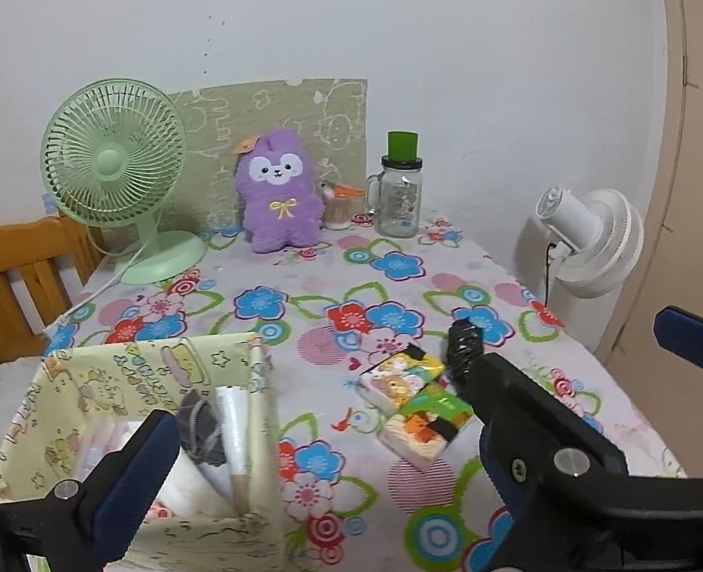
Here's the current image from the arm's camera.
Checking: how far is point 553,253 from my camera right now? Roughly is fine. 76 centimetres.
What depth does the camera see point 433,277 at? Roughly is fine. 53 centimetres.
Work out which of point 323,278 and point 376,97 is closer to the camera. Point 323,278.
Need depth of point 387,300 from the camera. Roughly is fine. 47 centimetres.
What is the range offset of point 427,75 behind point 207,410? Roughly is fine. 40 centimetres.
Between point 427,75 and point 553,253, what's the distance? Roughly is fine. 48 centimetres.
